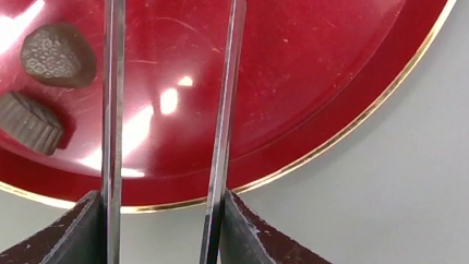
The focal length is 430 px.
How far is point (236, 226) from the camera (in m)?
0.114
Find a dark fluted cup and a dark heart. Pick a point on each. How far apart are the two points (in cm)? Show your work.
Dark fluted cup: at (25, 121), depth ≈ 19.0 cm
Dark heart: at (58, 55), depth ≈ 19.1 cm
Offset in the image plane ≈ 3.3 cm
Depth offset = 19.1 - 19.0 = 0.1 cm
Distance = √(offset in the image plane² + depth offset²) = √(3.3² + 0.1²) = 3.3 cm
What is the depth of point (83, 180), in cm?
20.3
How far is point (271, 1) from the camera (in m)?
0.197
